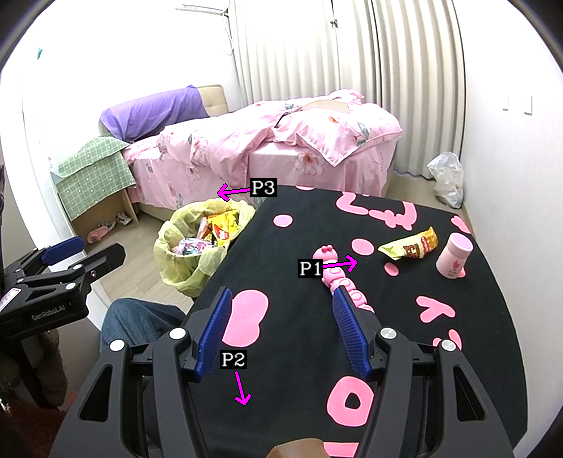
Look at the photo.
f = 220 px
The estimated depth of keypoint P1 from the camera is 342 millimeters.
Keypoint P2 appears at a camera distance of 175 millimeters.
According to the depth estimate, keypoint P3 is 926 millimeters from the camera.
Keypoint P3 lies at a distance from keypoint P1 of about 747 millimeters.
